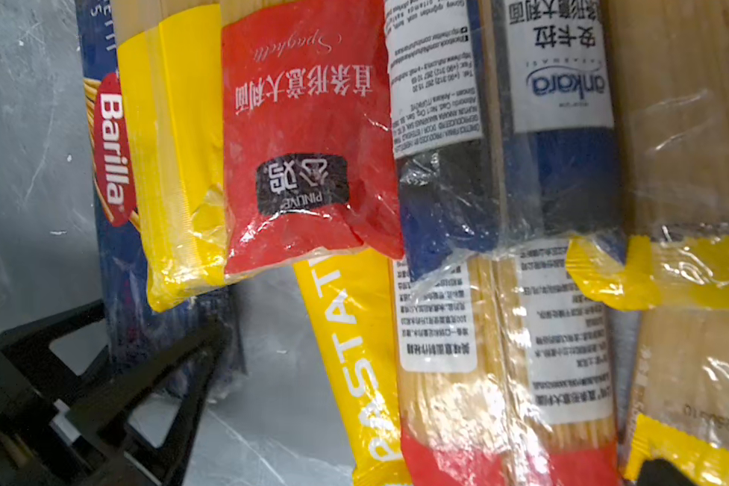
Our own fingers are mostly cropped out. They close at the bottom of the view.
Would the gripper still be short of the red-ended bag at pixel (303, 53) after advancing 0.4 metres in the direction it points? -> no
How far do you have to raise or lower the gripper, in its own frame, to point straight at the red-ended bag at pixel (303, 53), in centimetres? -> 4.4 centimetres up
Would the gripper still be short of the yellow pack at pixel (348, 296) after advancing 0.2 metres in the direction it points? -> no
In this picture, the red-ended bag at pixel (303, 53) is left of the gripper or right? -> left
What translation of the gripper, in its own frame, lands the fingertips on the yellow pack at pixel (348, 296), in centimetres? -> 1.4 centimetres to the left / 5.4 centimetres down / 12.6 centimetres forward
